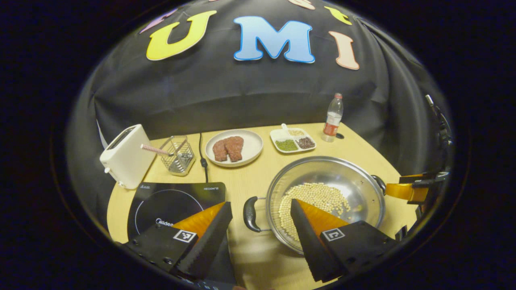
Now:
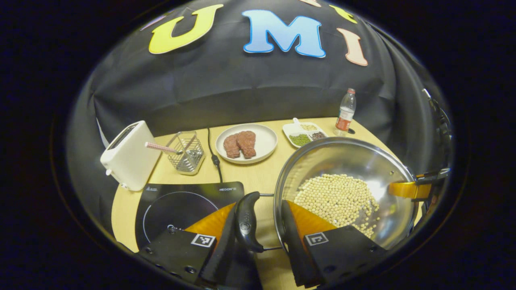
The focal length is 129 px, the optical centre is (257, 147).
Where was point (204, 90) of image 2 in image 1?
[197, 96]
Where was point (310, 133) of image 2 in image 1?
[296, 138]
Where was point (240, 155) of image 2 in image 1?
[227, 159]
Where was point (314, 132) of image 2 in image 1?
[301, 137]
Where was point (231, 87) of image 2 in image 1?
[222, 94]
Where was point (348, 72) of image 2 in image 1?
[338, 76]
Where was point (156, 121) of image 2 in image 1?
[152, 125]
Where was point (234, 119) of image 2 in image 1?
[224, 124]
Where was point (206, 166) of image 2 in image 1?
[195, 168]
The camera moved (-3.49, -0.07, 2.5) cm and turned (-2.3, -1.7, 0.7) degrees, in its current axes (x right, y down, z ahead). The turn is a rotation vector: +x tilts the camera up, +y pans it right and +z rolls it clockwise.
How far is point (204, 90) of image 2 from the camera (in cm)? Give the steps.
Same point in image 1: (197, 96)
Lens distortion: too large to triangulate
Depth by eye ≈ 43.9 cm
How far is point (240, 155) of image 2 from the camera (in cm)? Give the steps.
Same point in image 1: (227, 159)
Lens distortion: small
With the camera's turn undone = (227, 159) rotated by (2.3, 1.7, -0.7) degrees = (231, 154)
Parallax in x = 231 - 240 = -9 px, too small to triangulate
Depth by eye ≈ 40.9 cm
